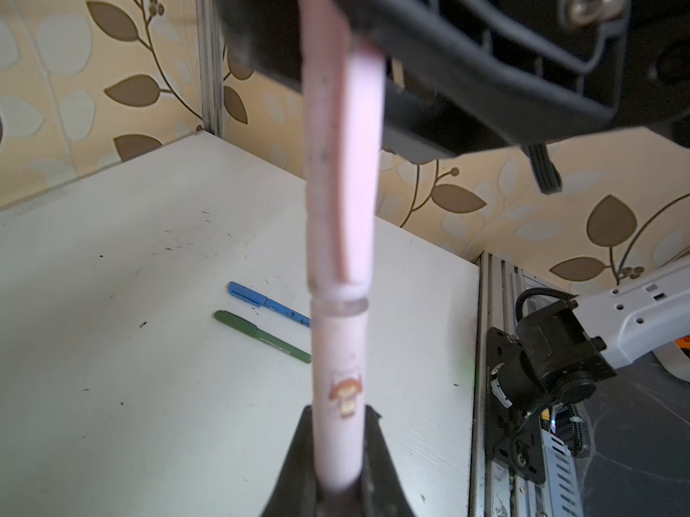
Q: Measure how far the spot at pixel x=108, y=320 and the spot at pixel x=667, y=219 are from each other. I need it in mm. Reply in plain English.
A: The spot at pixel x=667, y=219 lies at a distance from the spot at pixel x=108, y=320 of about 868 millimeters.
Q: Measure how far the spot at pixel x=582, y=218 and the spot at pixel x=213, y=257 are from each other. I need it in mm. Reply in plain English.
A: The spot at pixel x=213, y=257 lies at a distance from the spot at pixel x=582, y=218 of about 670 millimeters.
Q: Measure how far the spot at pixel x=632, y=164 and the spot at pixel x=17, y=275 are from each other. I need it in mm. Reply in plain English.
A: The spot at pixel x=17, y=275 lies at a distance from the spot at pixel x=632, y=164 of about 908 millimeters.
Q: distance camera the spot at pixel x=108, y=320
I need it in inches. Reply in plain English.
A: From where the picture was taken, the spot at pixel x=108, y=320 is about 13.3 inches away.
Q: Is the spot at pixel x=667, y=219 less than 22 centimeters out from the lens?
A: no
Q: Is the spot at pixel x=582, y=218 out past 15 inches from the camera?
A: yes
